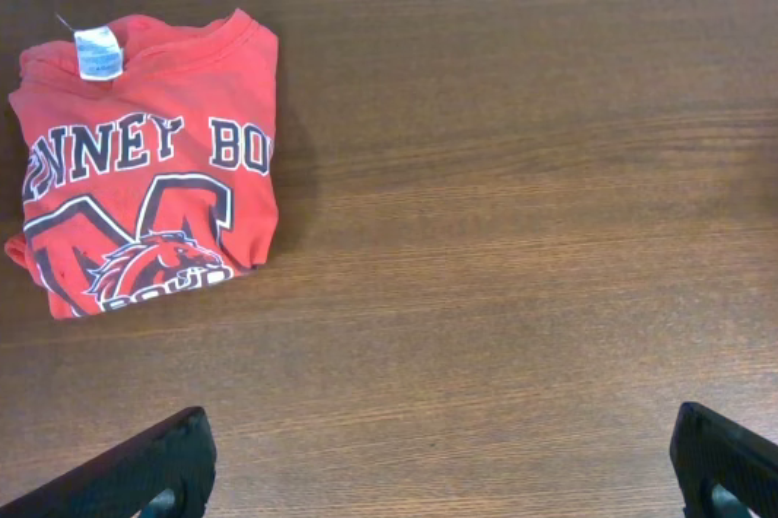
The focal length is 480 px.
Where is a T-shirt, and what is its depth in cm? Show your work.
Location: (148, 191)
Endpoints: (28, 164), (269, 164)
Apparent size = 269 - 28 = 241 px
Physical size ≈ 15.4 cm
Depth = focal length · physical size / apparent size = 480 · 15.4 / 241 = 30.7 cm
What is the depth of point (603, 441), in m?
0.304
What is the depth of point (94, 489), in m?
0.064
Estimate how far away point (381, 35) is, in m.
0.413
